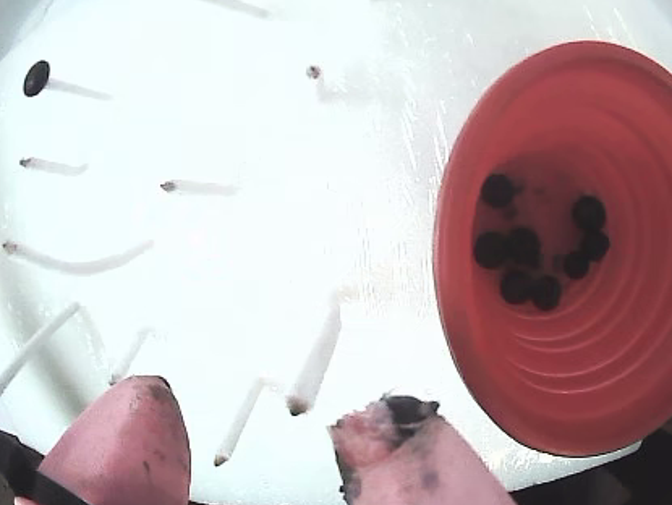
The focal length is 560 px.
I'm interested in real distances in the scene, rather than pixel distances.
> How far apart, point to point, are pixel 284,290 and pixel 371,112?
About 2.1 inches.
> How far does pixel 251,39 lie from the point of view of this shot?
About 6.2 inches.
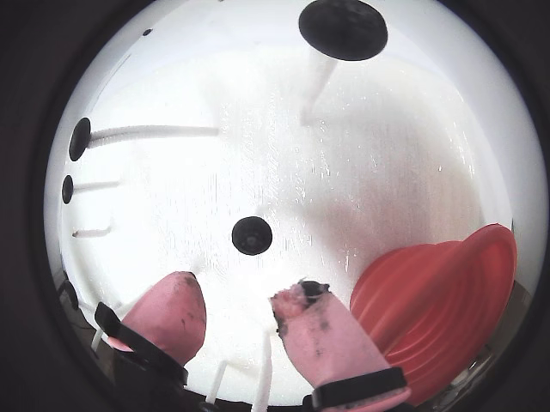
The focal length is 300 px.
> How far apart, point to point, are pixel 316,136 and pixel 143,154?
About 3.4 inches.
> How far does pixel 316,136 lie from the point of view of this shot?
About 5.9 inches.
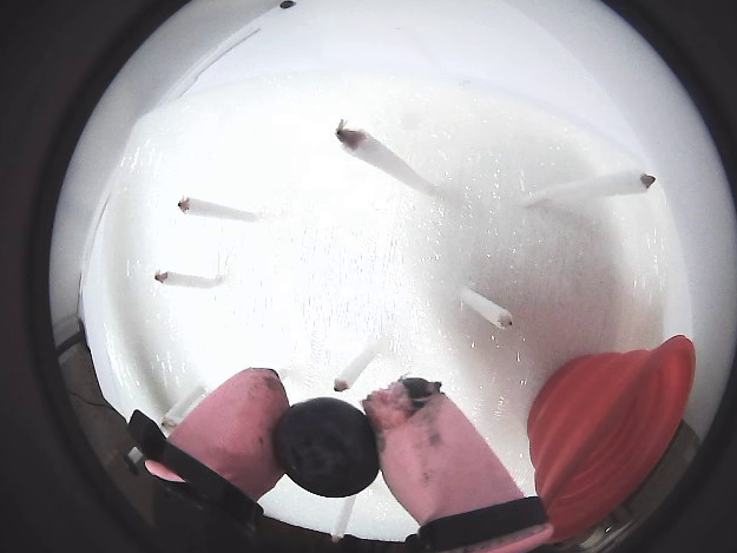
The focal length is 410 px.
> How far apart, point to point, are pixel 545,238 and pixel 609,206?
About 1.0 inches.
> How far does pixel 471,105 lie from the point of view of this shot?
About 6.4 inches.
